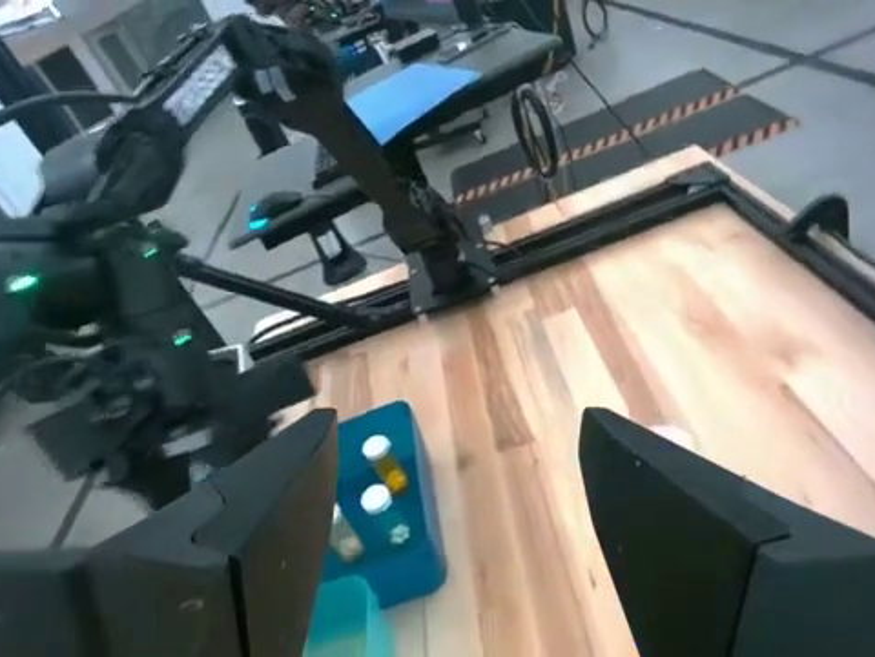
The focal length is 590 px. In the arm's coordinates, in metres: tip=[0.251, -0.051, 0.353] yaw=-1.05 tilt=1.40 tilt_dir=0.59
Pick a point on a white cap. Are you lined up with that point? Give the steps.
White cap: pixel (378, 495)
Spot straight below the gripper: below the image
Gap right in the image: about -0.150 m
Gap up in the image: about 0.289 m
Image right, in the arm's axes = (cos(yaw), sin(yaw)) = (cos(-1.05), sin(-1.05)) = (0.498, -0.867)
Image up, in the arm's axes = (-sin(yaw), cos(yaw)) = (0.867, 0.498)
Move = gap right * image right + gap up * image up = -0.150 * (0.498, -0.867) + 0.289 * (0.867, 0.498) = (0.176, 0.274) m
New position = tip + move = (0.251, -0.051) + (0.176, 0.274) = (0.427, 0.223) m
Length of the move = sqrt(0.176^2 + 0.274^2) = 0.326 m
Lined up (within 0.02 m)? 0.326 >= 0.02, so no
